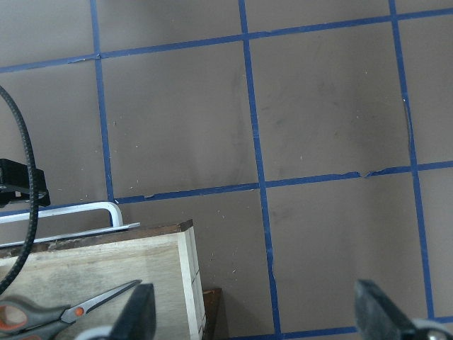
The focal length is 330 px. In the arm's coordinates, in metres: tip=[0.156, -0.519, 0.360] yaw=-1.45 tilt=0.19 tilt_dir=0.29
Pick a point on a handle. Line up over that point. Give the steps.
Handle: pixel (19, 315)
Going straight down, the gripper lands at: (246, 226)
Error right in the picture ≈ -0.281 m
Error up in the picture ≈ -0.094 m
Picture right, in the arm's axes = (cos(yaw), sin(yaw)) = (cos(-1.45), sin(-1.45)) = (0.121, -0.993)
Picture up, in the arm's axes = (-sin(yaw), cos(yaw)) = (0.993, 0.121)
Move = error right × picture right + error up × picture up = -0.281 × (0.121, -0.993) + (-0.094) × (0.993, 0.121) = (-0.127, 0.268) m
New position = tip + move = (0.156, -0.519) + (-0.127, 0.268) = (0.029, -0.251) m
Length of the move = √((-0.127)² + 0.268²) = 0.297 m
Lined up already (within 0.02 m)? 0.297 ≥ 0.02, so no
